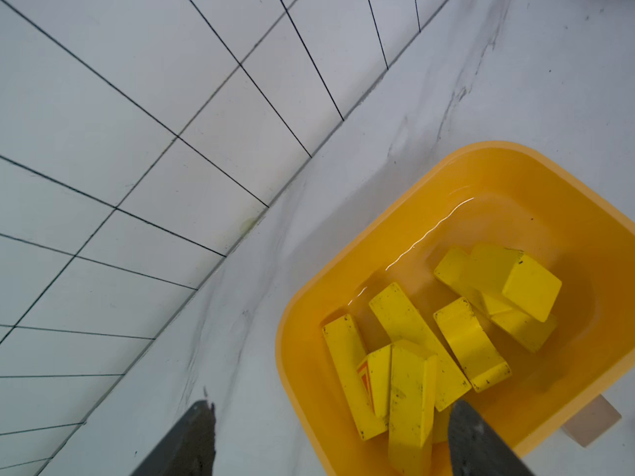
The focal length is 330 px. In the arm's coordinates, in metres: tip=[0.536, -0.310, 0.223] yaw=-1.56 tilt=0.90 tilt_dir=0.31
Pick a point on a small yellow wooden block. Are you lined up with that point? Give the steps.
Small yellow wooden block: pixel (413, 360)
Where the gripper would land, going straight down: (403, 387)
Gap right in the picture: about 0.009 m
Gap up in the picture: about 0.016 m
Picture right, in the arm's axes = (cos(yaw), sin(yaw)) = (cos(-1.56), sin(-1.56)) = (0.011, -1.000)
Picture up, in the arm's axes = (-sin(yaw), cos(yaw)) = (1.000, 0.011)
Move = gap right * picture right + gap up * picture up = 0.009 * (0.011, -1.000) + 0.016 * (1.000, 0.011) = (0.016, -0.009) m
Goal = tip + move = (0.536, -0.310) + (0.016, -0.009) = (0.552, -0.319) m
Distance to move = sqrt(0.016^2 + (-0.009)^2) = 0.018 m
Lined up (within 0.02 m)? 0.018 < 0.02, so yes
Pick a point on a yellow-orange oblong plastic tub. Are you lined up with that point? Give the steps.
Yellow-orange oblong plastic tub: pixel (498, 194)
Where the gripper would land, going straight down: (403, 387)
Gap right in the picture: about 0.091 m
Gap up in the picture: about 0.143 m
Picture right, in the arm's axes = (cos(yaw), sin(yaw)) = (cos(-1.56), sin(-1.56)) = (0.011, -1.000)
Picture up, in the arm's axes = (-sin(yaw), cos(yaw)) = (1.000, 0.011)
Move = gap right * picture right + gap up * picture up = 0.091 * (0.011, -1.000) + 0.143 * (1.000, 0.011) = (0.144, -0.089) m
Goal = tip + move = (0.536, -0.310) + (0.144, -0.089) = (0.680, -0.399) m
Distance to move = sqrt(0.144^2 + (-0.089)^2) = 0.169 m
Lined up (within 0.02 m)? 0.169 >= 0.02, so no
